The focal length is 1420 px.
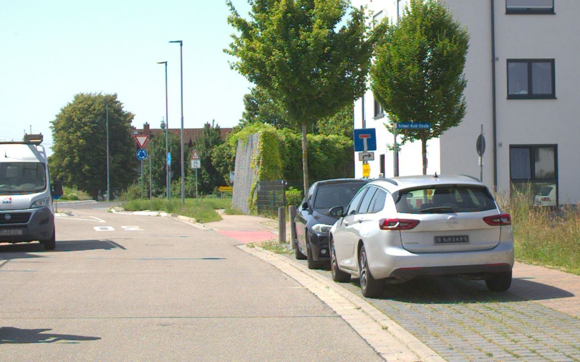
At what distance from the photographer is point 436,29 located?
123 feet

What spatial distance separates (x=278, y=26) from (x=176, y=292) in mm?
12416

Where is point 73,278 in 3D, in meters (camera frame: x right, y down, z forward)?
(-3.28, 1.47, 21.59)

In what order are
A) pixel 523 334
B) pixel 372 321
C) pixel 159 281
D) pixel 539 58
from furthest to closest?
pixel 539 58
pixel 159 281
pixel 372 321
pixel 523 334

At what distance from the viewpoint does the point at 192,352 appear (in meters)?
12.6

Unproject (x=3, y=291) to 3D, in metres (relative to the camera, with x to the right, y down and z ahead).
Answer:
(-2.81, 1.07, 13.92)

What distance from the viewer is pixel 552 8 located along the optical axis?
47.6m

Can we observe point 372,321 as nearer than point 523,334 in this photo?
No

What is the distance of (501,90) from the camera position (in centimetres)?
4721

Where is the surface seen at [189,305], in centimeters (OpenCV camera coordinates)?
(-121, 149, 1707)

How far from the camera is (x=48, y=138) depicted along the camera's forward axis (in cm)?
3243

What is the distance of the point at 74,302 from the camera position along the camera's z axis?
693 inches

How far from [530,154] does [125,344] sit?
35.7 metres

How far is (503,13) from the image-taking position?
47228mm

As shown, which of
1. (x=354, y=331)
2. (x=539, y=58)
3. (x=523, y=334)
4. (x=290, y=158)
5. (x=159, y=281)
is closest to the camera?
(x=523, y=334)

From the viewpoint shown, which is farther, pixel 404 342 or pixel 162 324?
pixel 162 324

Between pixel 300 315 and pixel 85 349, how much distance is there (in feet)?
11.9

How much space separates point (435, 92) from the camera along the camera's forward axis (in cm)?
3766

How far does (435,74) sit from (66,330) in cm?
2390

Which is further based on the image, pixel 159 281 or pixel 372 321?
pixel 159 281

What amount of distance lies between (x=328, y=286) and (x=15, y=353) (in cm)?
820

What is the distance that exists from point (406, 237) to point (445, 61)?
21.3 m

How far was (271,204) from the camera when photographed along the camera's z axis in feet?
200
